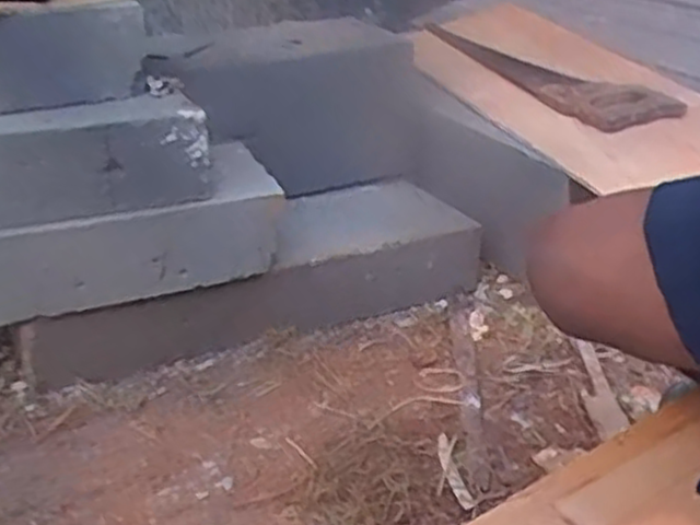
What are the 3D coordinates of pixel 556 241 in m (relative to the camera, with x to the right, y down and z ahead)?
(0.142, -0.015, 0.590)

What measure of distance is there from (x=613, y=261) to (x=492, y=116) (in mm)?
596

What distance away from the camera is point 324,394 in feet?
3.050

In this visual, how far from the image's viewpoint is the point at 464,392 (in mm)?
943

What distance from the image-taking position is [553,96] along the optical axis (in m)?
1.131

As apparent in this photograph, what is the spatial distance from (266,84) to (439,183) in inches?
11.85

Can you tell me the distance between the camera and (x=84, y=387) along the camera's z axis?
2.971ft

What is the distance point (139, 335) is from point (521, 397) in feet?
1.385

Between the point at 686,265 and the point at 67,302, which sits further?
the point at 67,302

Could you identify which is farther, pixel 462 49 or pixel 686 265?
pixel 462 49

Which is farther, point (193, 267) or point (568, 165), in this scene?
point (568, 165)

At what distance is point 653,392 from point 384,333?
0.316 meters

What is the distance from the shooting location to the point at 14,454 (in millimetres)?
823

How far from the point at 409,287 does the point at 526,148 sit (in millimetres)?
232

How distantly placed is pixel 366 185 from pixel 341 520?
550 millimetres

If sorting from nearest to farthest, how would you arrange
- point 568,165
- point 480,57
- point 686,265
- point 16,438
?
point 686,265, point 16,438, point 568,165, point 480,57

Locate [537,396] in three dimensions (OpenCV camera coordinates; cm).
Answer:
(20.6, 14.7, 94.1)

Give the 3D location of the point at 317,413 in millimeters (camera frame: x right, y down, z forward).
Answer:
(-34, 159, 897)

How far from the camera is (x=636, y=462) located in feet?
1.764

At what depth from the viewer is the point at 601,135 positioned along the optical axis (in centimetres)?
107.1

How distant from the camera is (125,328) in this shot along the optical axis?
35.81 inches

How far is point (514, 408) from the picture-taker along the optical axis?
92.6cm

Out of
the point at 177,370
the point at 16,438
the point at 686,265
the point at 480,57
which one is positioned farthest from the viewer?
the point at 480,57
